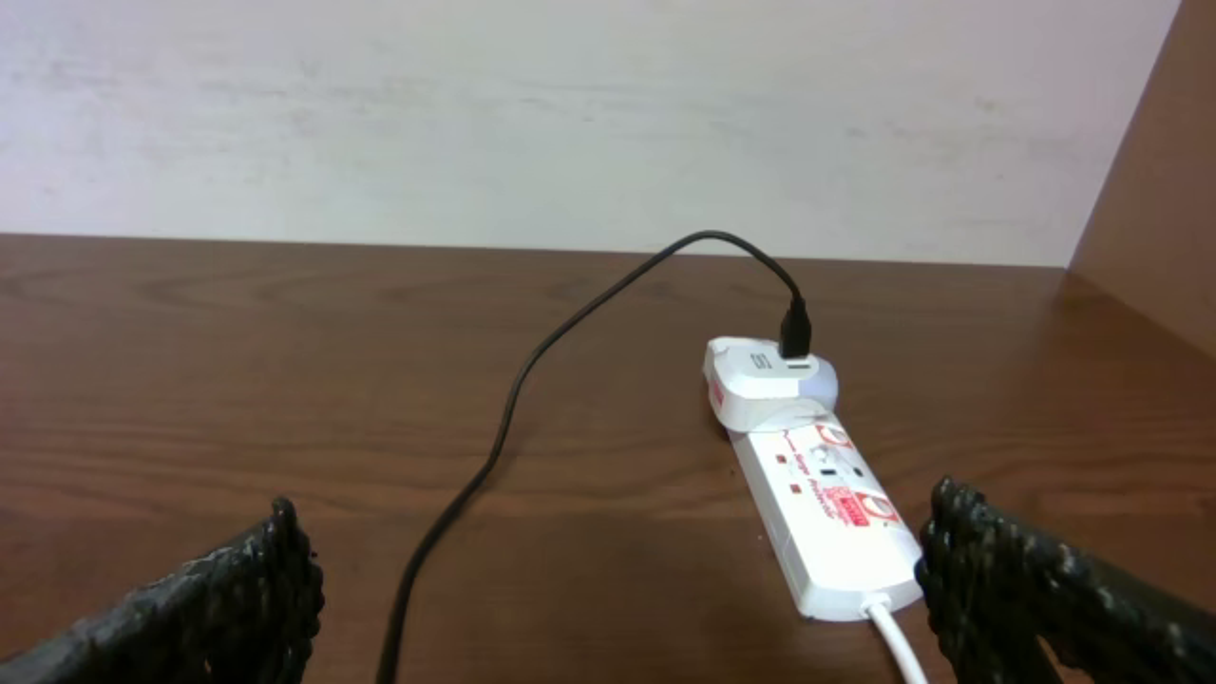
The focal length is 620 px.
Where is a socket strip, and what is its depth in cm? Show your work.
Location: (817, 491)
Edges: (770, 540), (884, 493)
Apparent size = √((884 − 770)² + (540 − 493)²) = 123 px
True size ≈ 6.2 cm
Distance = focal length × true size / apparent size = 620 × 6.2 / 123 = 31.3 cm
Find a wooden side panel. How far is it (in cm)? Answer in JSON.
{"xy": [1159, 171], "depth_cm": 55.8}
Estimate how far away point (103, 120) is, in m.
0.528
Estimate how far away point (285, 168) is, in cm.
55.8
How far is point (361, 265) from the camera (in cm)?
55.9
